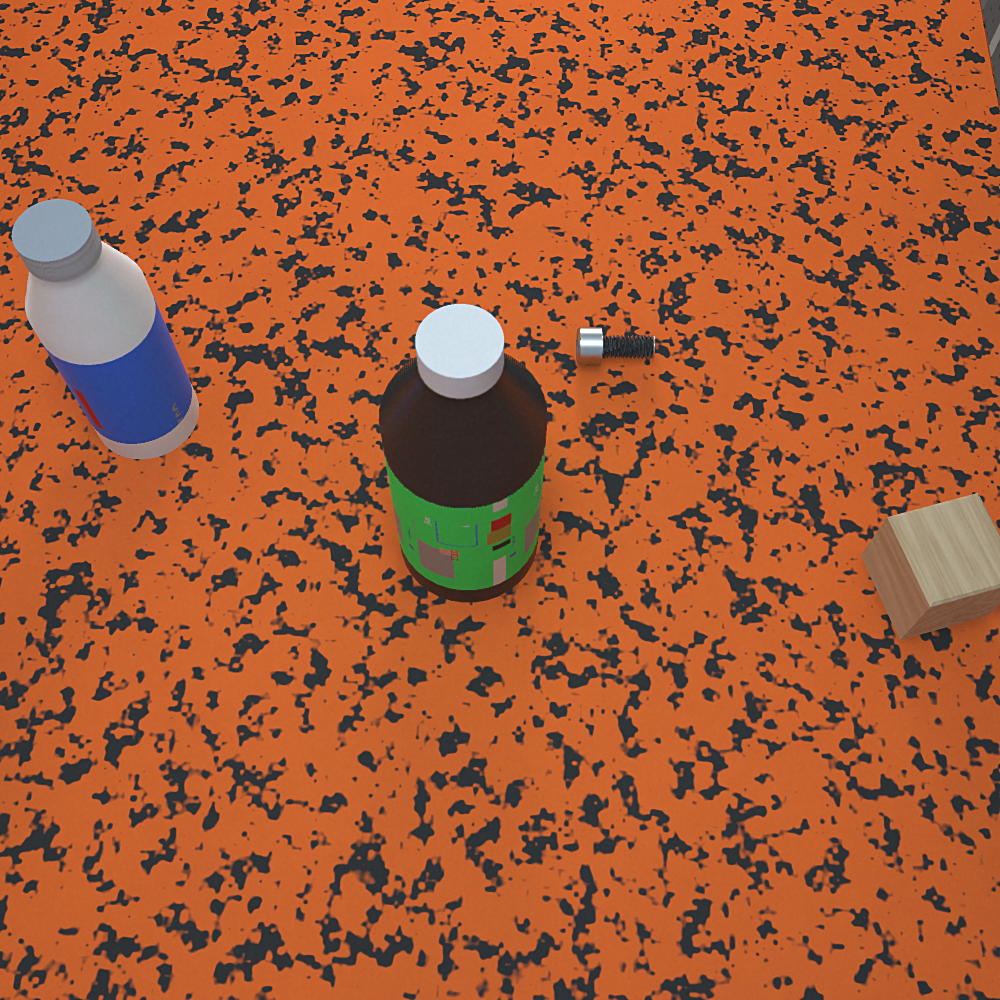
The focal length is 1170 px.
> From where this photo was taken, how far away is the bottle seen at (465,457)? Measure in mm. Roughly is fine. Use a full sentence.
The distance from the camera to the bottle seen at (465,457) comes out to 416 mm.
> The bolt seen at (610,346) vs the block seen at (936,565), which is nearer the lens? Answer in a sentence.
Comparing the bolt seen at (610,346) with the block seen at (936,565), the nearer to the camera is the block.
> Compute the depth of the surface at (247,663) in camera coordinates. Measure in mm. Roughly is fine. Answer in a sentence.
In camera coordinates, the surface at (247,663) has a depth of 510 mm.
> what depth is the surface at (106,405) at
Measure in mm. Roughly is fine. Tell me briefly.
The surface at (106,405) is at a depth of 511 mm.
